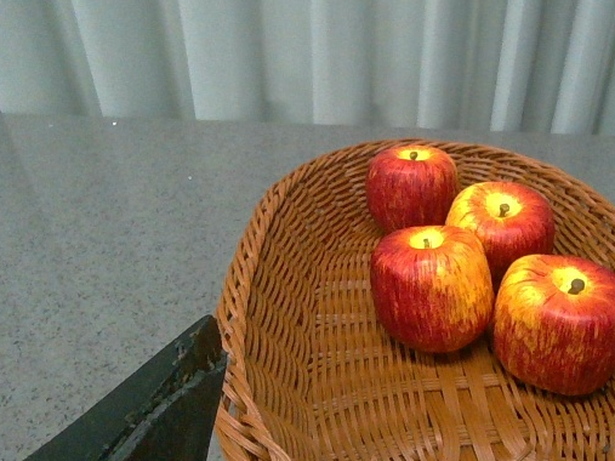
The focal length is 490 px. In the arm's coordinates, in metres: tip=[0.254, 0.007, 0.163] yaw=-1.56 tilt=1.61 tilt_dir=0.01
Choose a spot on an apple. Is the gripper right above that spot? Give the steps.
Apple: at (432, 284)
Spot straight below the gripper: below the picture
Offset right in the picture ~ 0.024 m
Offset up in the picture ~ 0.124 m
Picture right, in the arm's axes = (cos(yaw), sin(yaw)) = (cos(-1.56), sin(-1.56)) = (0.011, -1.000)
Picture up, in the arm's axes = (-sin(yaw), cos(yaw)) = (1.000, 0.011)
Move = offset right * picture right + offset up * picture up = 0.024 * (0.011, -1.000) + 0.124 * (1.000, 0.011) = (0.124, -0.023) m
New position = tip + move = (0.254, 0.007) + (0.124, -0.023) = (0.378, -0.016) m
Length of the move = sqrt(0.124**2 + (-0.023)**2) = 0.126 m
Lined up (within 0.02 m)? 0.126 >= 0.02, so no
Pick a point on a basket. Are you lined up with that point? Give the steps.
Basket: at (335, 413)
Spot straight below the gripper: below the picture
Offset right in the picture ~ -0.023 m
Offset up in the picture ~ 0.089 m
Picture right, in the arm's axes = (cos(yaw), sin(yaw)) = (cos(-1.56), sin(-1.56)) = (0.011, -1.000)
Picture up, in the arm's axes = (-sin(yaw), cos(yaw)) = (1.000, 0.011)
Move = offset right * picture right + offset up * picture up = -0.023 * (0.011, -1.000) + 0.089 * (1.000, 0.011) = (0.089, 0.024) m
New position = tip + move = (0.254, 0.007) + (0.089, 0.024) = (0.343, 0.031) m
Length of the move = sqrt(0.089**2 + 0.024**2) = 0.092 m
Lined up (within 0.02 m)? 0.092 >= 0.02, so no
